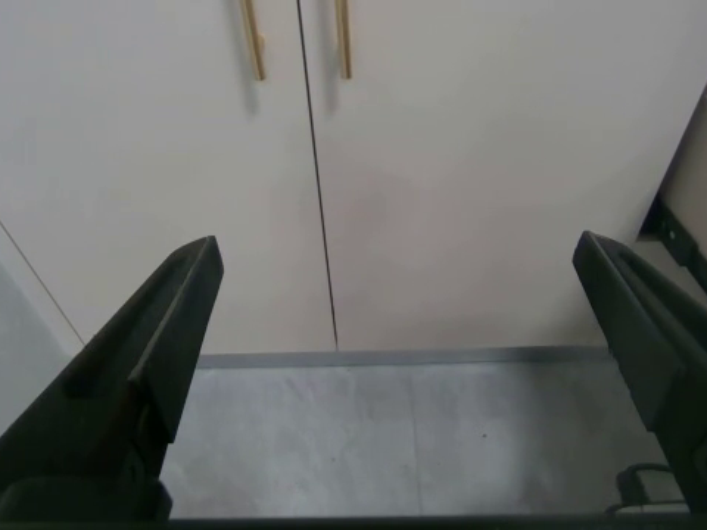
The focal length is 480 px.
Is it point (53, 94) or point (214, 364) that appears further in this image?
point (214, 364)

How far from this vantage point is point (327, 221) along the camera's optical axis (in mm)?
602

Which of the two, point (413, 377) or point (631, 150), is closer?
point (631, 150)

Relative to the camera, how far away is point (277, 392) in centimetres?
87.2

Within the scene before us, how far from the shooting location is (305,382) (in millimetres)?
888

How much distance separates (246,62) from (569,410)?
741 mm

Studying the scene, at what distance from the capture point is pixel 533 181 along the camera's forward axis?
56.2 cm

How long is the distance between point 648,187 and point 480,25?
30.3 cm

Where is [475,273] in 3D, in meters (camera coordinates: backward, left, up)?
(-0.666, -0.172, -0.012)

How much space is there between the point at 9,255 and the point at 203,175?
30.5cm

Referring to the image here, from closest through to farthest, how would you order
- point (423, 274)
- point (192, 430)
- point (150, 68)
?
point (150, 68), point (423, 274), point (192, 430)

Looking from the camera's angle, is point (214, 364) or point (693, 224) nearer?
point (693, 224)

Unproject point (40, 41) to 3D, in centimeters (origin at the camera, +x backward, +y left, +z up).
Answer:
(-44.8, 29.4, 21.0)

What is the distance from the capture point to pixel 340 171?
0.55 meters

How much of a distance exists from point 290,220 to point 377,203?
0.11m

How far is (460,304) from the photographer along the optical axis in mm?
713

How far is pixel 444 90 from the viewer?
1.590ft

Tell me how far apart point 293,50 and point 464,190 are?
0.25 metres

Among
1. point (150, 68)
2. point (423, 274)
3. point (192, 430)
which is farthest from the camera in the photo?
point (192, 430)

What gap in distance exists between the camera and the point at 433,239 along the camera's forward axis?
622 mm

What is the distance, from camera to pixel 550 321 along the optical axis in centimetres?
74.2

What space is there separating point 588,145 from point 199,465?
2.421 ft

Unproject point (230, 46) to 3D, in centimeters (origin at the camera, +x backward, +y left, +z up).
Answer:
(-45.3, 11.7, 20.8)
